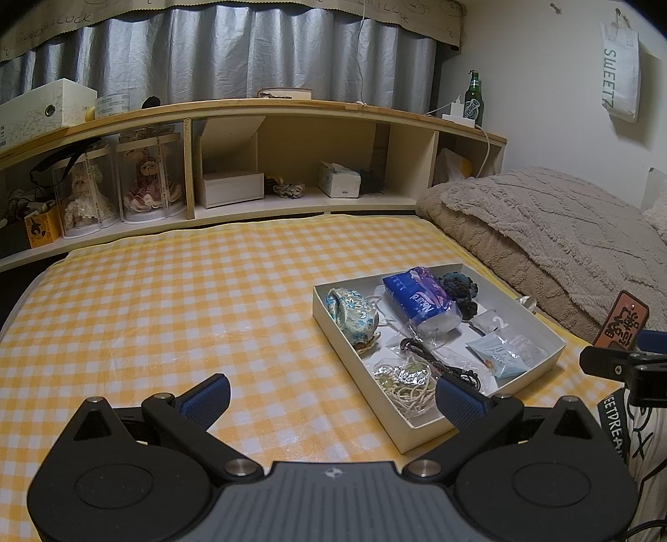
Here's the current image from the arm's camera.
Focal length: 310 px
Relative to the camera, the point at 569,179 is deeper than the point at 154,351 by 0.247 meters.
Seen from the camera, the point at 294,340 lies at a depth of 0.444 meters.
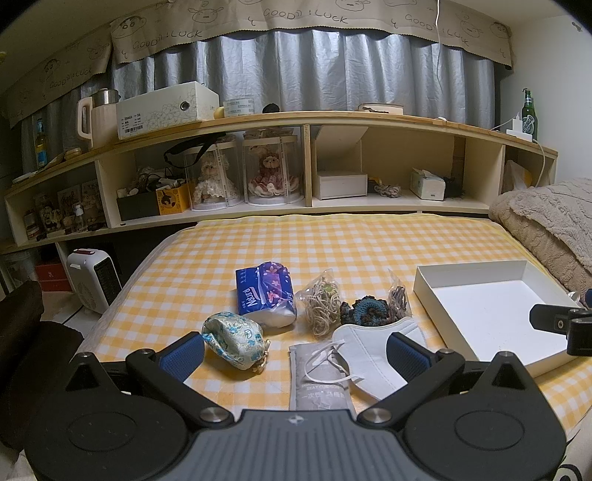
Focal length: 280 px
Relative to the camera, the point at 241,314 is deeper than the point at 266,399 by 0.091 meters.
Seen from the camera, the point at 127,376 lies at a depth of 0.081 meters.
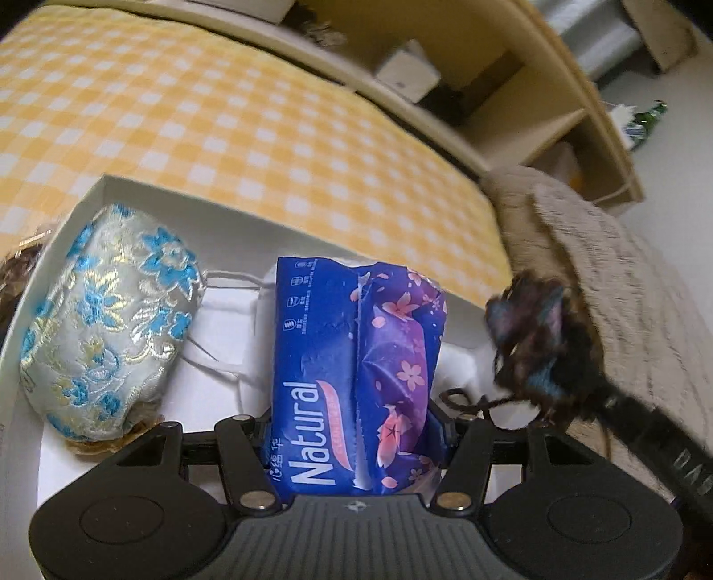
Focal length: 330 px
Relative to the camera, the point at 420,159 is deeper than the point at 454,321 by 0.166 meters.
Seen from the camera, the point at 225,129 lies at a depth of 0.234 meters.
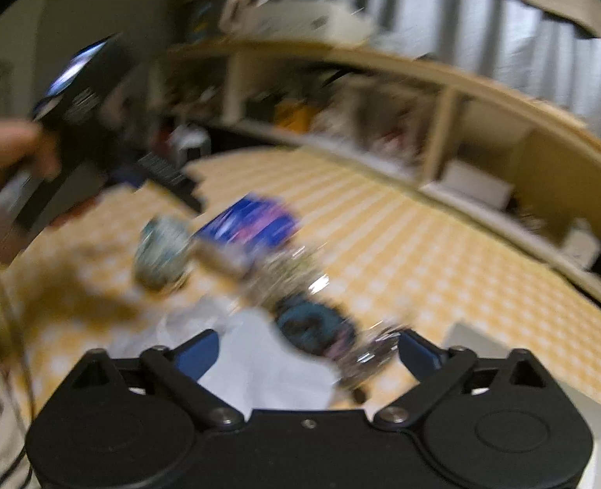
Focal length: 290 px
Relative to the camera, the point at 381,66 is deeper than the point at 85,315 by 0.305 meters.
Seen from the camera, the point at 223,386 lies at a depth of 0.222 meters.
